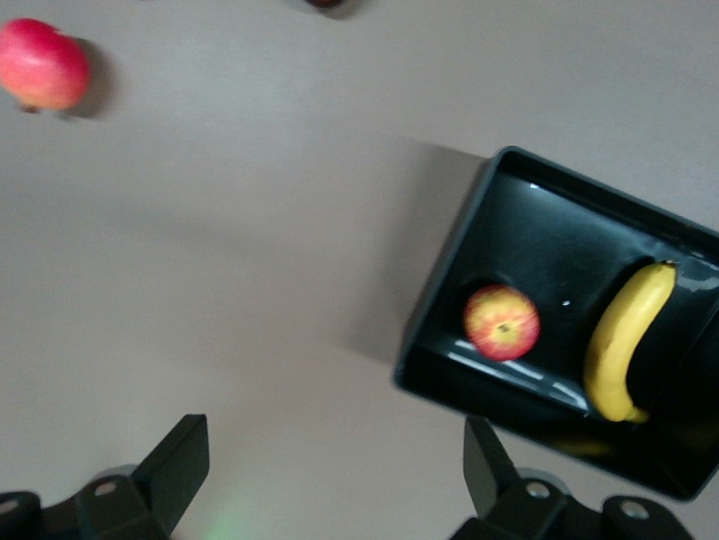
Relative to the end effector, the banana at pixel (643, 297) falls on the right.
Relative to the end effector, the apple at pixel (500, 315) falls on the right.
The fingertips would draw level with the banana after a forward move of 278 mm.
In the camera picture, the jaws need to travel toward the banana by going up.
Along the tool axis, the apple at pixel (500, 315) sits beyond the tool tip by 264 mm.
